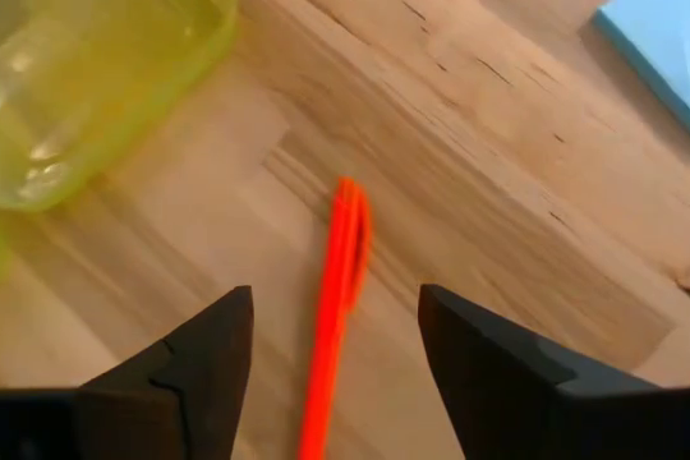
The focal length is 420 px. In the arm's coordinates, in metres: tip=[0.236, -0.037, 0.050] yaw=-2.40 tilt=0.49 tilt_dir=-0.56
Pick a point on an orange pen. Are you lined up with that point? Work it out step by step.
Orange pen: at (350, 225)
Spot straight below the gripper: (349, 292)
Offset right in the picture ≈ 0.000 m
Offset up in the picture ≈ 0.027 m
Picture right, in the arm's axes = (cos(yaw), sin(yaw)) = (cos(-2.40), sin(-2.40)) = (-0.737, -0.675)
Picture up, in the arm's axes = (-sin(yaw), cos(yaw)) = (0.675, -0.737)
Move = offset right × picture right + offset up × picture up = 0.000 × (-0.737, -0.675) + 0.027 × (0.675, -0.737) = (0.018, -0.020) m
New position = tip + move = (0.236, -0.037) + (0.018, -0.020) = (0.254, -0.057) m
Length of the move = √(0.018² + (-0.020)²) = 0.027 m
Lined up (within 0.02 m)? 0.027 ≥ 0.02, so no
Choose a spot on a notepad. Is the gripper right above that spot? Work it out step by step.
Notepad: at (654, 27)
Spot straight below the gripper: (349, 292)
Offset right in the picture ≈ 0.123 m
Offset up in the picture ≈ 0.107 m
Picture right, in the arm's axes = (cos(yaw), sin(yaw)) = (cos(-2.40), sin(-2.40)) = (-0.737, -0.675)
Picture up, in the arm's axes = (-sin(yaw), cos(yaw)) = (0.675, -0.737)
Move = offset right × picture right + offset up × picture up = 0.123 × (-0.737, -0.675) + 0.107 × (0.675, -0.737) = (-0.018, -0.162) m
New position = tip + move = (0.236, -0.037) + (-0.018, -0.162) = (0.218, -0.199) m
Length of the move = √((-0.018)² + (-0.162)²) = 0.163 m
Lined up (within 0.02 m)? 0.163 ≥ 0.02, so no
